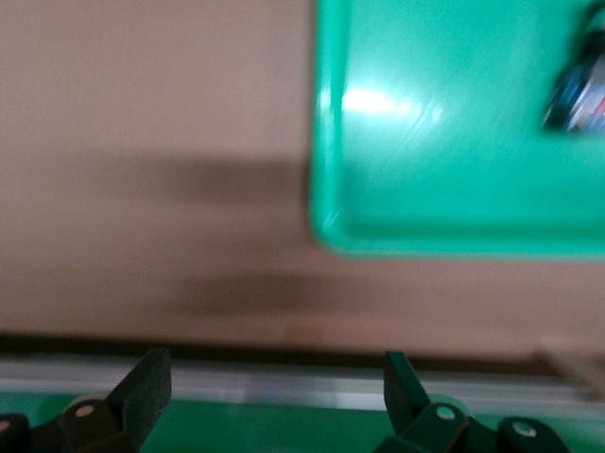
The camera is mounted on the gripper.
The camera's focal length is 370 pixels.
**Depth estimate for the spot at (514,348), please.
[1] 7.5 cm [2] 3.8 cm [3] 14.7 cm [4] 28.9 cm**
[4] 28.9 cm

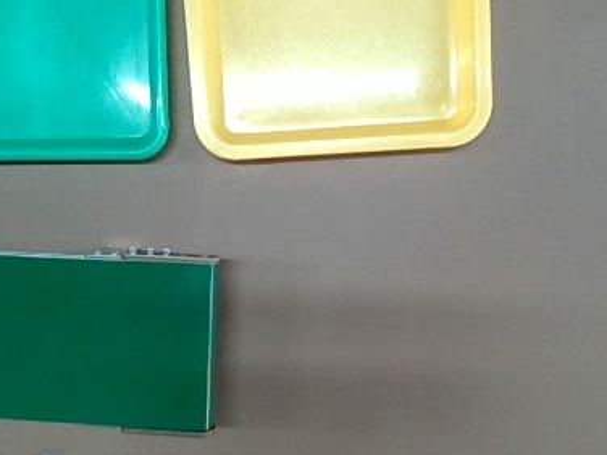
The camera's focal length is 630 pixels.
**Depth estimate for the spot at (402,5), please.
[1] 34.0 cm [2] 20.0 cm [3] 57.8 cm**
[3] 57.8 cm

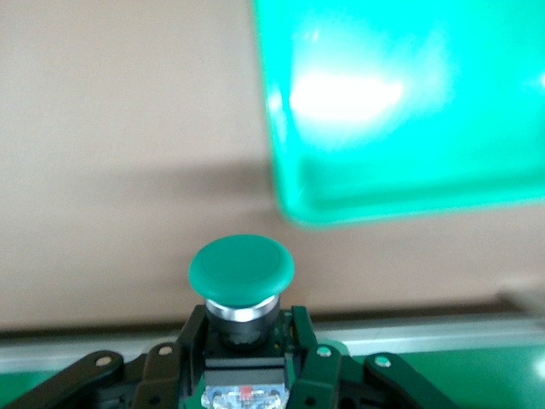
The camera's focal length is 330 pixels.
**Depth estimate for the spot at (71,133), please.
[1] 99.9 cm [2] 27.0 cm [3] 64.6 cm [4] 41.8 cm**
[2] 27.0 cm

